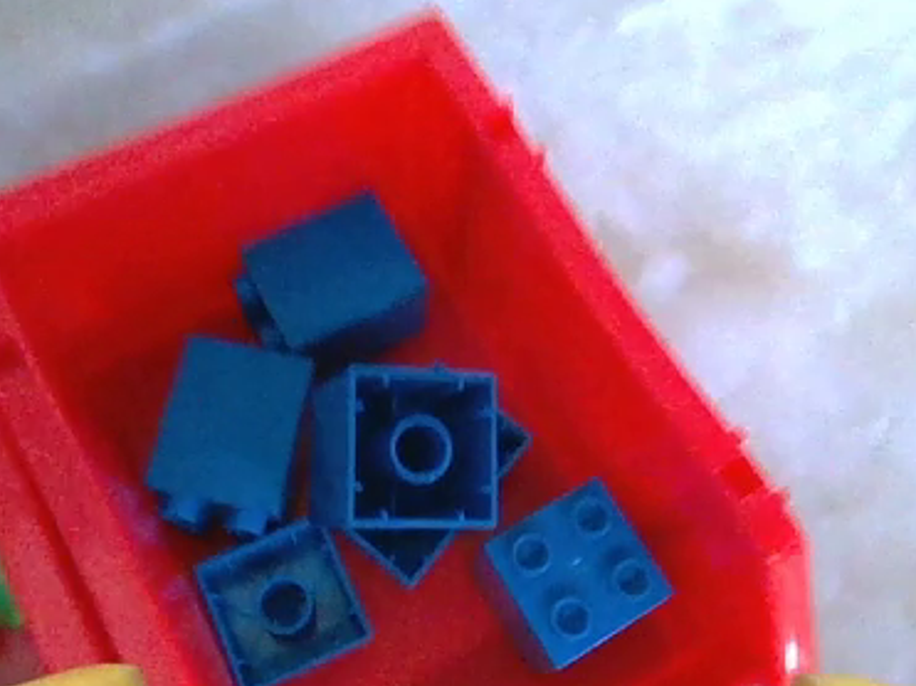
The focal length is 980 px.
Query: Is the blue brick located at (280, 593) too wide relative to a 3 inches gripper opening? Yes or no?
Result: no
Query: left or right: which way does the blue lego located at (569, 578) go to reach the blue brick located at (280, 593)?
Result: left
